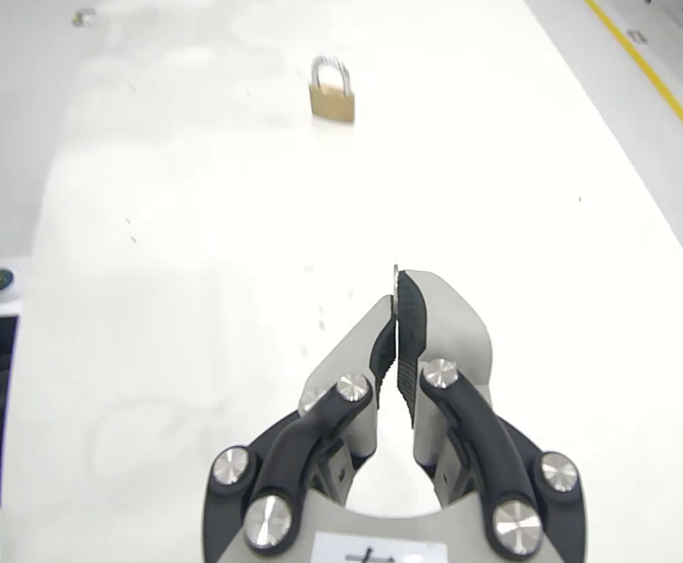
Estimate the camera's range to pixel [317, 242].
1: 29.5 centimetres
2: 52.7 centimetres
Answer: 1
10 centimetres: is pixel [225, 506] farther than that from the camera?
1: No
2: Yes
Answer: 1
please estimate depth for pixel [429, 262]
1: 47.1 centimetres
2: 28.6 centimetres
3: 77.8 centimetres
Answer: 2
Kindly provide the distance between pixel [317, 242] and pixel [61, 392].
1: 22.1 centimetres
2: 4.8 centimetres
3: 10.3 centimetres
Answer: 1
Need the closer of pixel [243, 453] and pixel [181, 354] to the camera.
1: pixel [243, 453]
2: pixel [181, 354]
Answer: 1
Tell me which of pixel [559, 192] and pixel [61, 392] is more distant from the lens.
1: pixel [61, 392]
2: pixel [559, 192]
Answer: 2
